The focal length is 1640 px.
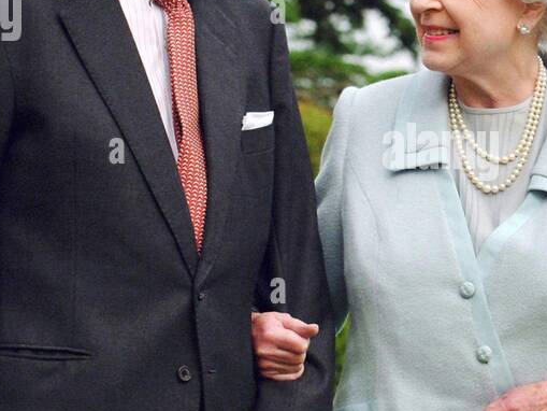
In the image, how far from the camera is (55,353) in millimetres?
2971

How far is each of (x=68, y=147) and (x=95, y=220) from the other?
0.14 metres

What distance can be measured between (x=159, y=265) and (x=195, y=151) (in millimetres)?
244

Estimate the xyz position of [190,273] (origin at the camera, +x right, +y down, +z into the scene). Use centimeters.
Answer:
(-15, 12, 302)

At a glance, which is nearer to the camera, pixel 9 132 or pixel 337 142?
pixel 9 132

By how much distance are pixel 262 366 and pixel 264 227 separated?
0.26 m

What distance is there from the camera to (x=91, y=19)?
307cm

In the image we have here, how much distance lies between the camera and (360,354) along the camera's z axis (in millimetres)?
3340

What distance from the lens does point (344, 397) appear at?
11.0 feet

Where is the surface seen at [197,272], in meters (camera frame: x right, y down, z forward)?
(-0.14, 0.12, 3.03)

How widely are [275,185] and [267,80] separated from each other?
22cm

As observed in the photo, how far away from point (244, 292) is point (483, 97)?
2.24 feet

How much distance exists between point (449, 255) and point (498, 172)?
0.23m

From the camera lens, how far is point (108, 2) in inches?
122

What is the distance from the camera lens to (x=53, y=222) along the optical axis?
2985 mm

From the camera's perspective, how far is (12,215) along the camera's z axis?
2992 mm

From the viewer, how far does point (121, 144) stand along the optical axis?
3.01 meters

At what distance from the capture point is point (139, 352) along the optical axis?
3.00 meters

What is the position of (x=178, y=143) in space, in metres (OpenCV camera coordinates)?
(-0.18, -0.12, 3.10)
